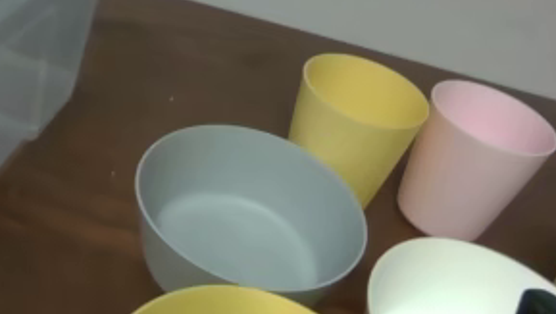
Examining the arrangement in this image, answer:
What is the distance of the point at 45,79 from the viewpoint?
0.344m

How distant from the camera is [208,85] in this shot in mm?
481

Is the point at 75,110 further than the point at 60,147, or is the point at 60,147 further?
the point at 75,110

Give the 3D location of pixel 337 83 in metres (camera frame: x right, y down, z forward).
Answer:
(0.036, -0.046, 0.397)

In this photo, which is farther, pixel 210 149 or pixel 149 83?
pixel 149 83

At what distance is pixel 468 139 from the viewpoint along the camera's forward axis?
1.184ft

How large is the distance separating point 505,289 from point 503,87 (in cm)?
35.8

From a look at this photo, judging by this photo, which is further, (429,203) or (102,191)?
(429,203)

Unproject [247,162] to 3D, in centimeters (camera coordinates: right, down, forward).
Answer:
(-1.9, 0.3, 36.6)

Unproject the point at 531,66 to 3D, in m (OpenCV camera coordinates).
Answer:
(0.246, -0.090, 0.637)

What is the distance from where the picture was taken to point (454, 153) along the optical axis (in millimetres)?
371

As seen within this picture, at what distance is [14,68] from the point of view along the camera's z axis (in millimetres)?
292

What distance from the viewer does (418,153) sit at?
39.8 centimetres

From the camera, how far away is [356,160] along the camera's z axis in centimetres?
36.0

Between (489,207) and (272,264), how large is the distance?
0.455 feet

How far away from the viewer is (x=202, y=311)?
261 millimetres

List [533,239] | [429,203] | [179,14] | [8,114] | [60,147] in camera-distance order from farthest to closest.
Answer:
[179,14]
[533,239]
[429,203]
[60,147]
[8,114]

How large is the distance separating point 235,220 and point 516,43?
0.389 m

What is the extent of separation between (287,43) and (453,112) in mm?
217

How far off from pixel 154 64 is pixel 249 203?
0.167 meters

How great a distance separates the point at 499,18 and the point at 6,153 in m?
0.469

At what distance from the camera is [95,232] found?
0.328 metres

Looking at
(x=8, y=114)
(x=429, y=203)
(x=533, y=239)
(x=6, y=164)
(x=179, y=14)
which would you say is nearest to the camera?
(x=8, y=114)
